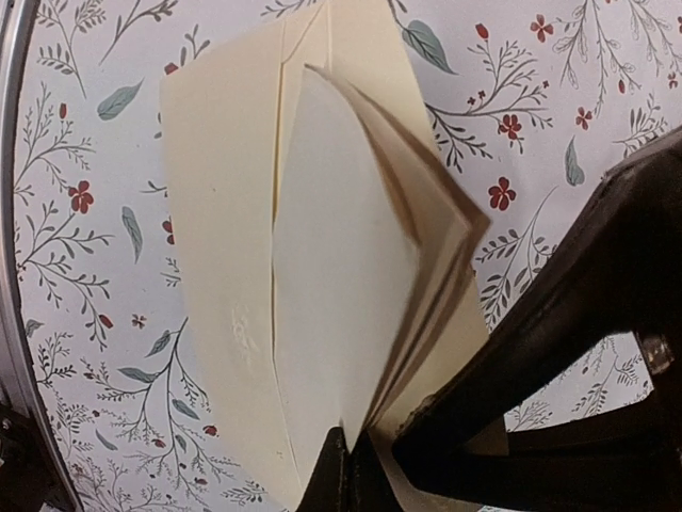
- How far is the surface at x=226, y=368 beyond the surface at x=168, y=91 as seen from the camera, in meters? Roughly is fine.
- 0.02 metres
- Looking at this photo, what's the depth of the surface at x=123, y=34, in meters? Roughly is fine.
- 0.13 metres
- What's the z-distance of the surface at x=96, y=75 from the camera, in meters? Roughly is fine.
- 0.14 metres
